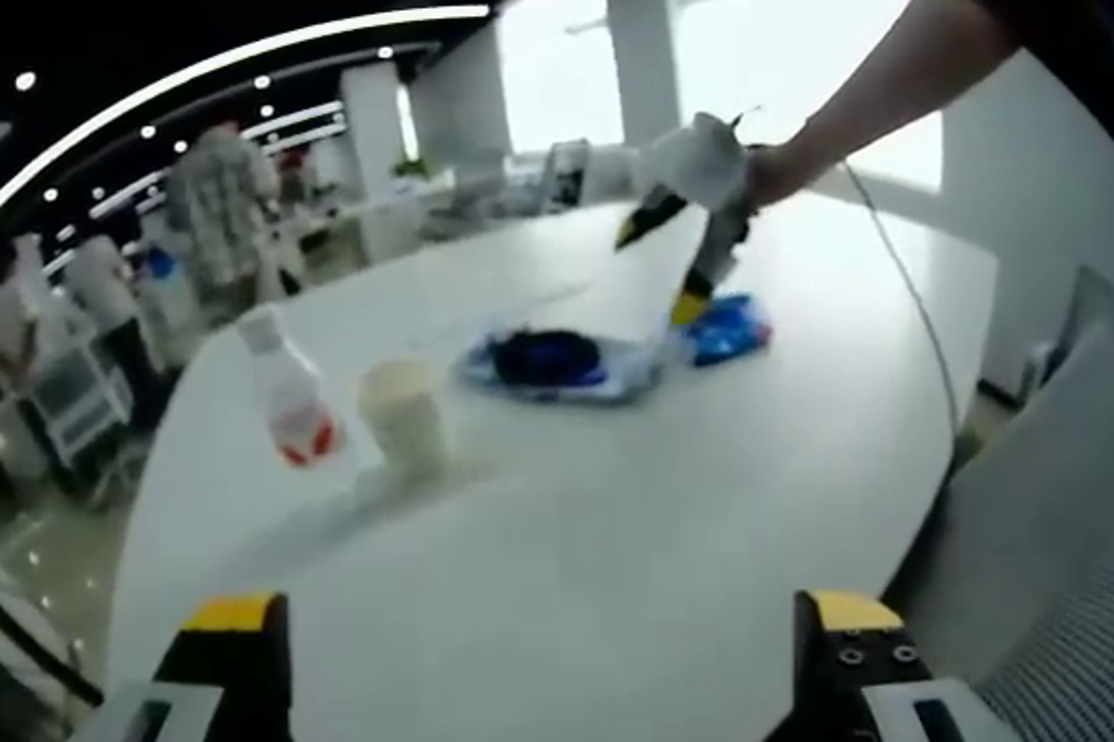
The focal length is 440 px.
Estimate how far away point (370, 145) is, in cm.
445.4
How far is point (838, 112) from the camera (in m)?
0.22
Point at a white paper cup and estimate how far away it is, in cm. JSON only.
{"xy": [397, 391], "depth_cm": 32.1}
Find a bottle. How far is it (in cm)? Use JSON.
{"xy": [300, 418], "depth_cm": 27.4}
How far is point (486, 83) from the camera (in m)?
3.71
